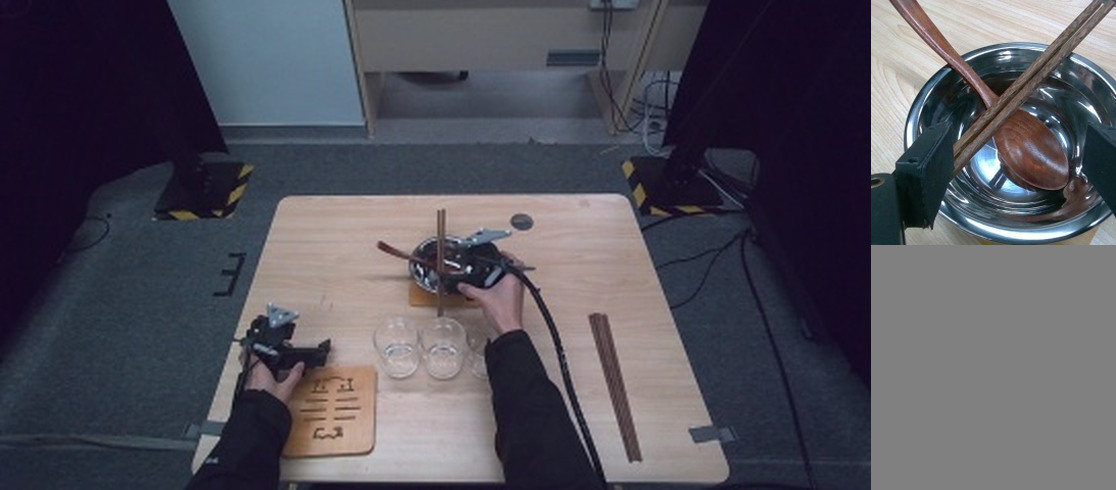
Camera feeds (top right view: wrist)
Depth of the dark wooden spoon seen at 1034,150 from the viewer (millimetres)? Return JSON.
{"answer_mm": 147}
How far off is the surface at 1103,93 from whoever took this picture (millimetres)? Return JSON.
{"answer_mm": 141}
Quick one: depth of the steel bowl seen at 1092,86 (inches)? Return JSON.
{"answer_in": 6}
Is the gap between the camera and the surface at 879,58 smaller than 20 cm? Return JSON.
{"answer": false}
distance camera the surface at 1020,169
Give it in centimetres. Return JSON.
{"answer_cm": 14}
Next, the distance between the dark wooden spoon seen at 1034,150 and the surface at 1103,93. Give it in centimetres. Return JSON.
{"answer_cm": 6}
